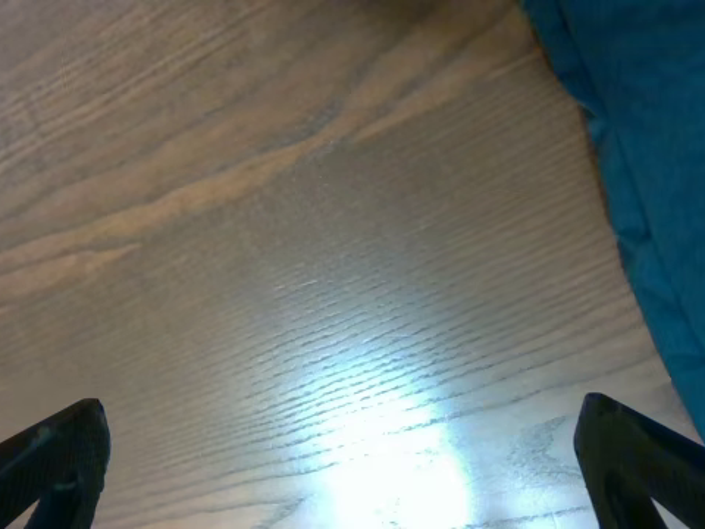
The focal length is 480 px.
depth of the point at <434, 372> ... 267 mm
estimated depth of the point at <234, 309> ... 277 mm
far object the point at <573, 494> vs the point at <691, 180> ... The point at <573, 494>
